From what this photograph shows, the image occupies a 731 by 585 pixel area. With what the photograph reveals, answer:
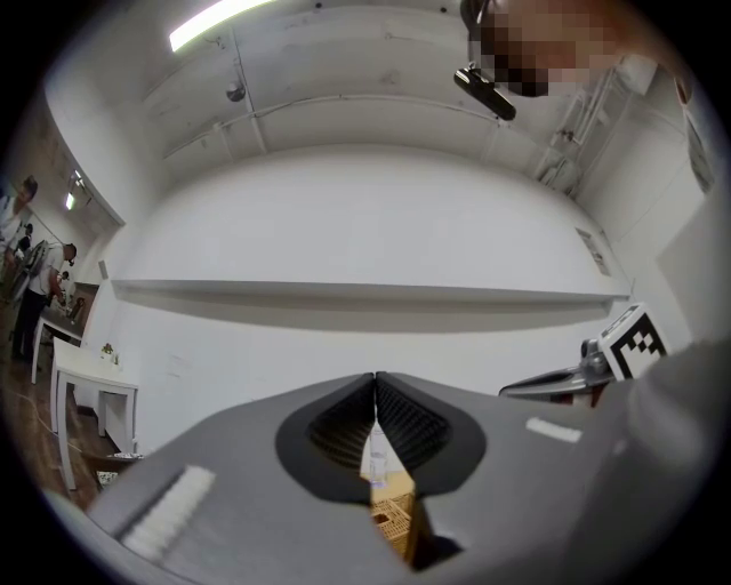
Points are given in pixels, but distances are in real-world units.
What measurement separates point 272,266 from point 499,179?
1933mm

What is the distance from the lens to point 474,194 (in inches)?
39.52

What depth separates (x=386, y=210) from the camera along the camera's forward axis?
865mm

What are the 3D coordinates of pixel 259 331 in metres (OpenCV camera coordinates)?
(-0.509, 0.191, 0.718)

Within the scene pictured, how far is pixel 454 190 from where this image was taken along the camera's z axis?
3.300 ft

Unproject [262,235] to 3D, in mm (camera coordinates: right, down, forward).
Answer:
(-544, -284, 777)

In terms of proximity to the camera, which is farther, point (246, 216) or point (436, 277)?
point (246, 216)

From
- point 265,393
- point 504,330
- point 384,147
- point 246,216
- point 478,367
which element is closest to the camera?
point 265,393

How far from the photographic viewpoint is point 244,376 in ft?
2.039

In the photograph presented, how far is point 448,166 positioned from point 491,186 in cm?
40.2

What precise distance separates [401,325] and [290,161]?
1583 millimetres

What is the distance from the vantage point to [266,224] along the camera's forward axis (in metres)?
0.819

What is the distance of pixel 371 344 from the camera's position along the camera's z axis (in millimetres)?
708

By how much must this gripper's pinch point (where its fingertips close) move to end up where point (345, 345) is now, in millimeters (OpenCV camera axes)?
(-104, 177, 595)

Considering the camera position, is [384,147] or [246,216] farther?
[384,147]

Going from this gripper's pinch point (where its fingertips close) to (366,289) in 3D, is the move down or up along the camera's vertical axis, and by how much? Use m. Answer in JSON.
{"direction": "up", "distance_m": 0.060}

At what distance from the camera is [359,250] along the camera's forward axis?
729mm

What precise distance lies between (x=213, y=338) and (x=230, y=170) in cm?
168.2

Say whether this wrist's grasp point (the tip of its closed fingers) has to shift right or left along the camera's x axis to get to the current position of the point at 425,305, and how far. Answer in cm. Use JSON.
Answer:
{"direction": "right", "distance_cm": 26.1}

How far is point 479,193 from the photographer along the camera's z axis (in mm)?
1018

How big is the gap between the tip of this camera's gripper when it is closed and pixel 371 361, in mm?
615

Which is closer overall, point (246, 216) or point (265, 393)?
point (265, 393)

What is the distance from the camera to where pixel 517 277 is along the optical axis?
0.686 m

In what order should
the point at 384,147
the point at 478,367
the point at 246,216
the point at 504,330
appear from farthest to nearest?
the point at 384,147 > the point at 246,216 > the point at 504,330 > the point at 478,367

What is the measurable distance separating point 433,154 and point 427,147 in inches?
5.90

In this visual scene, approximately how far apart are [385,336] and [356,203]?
0.713m

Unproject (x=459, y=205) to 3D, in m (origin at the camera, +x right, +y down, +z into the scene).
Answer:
(0.565, -0.535, 0.925)
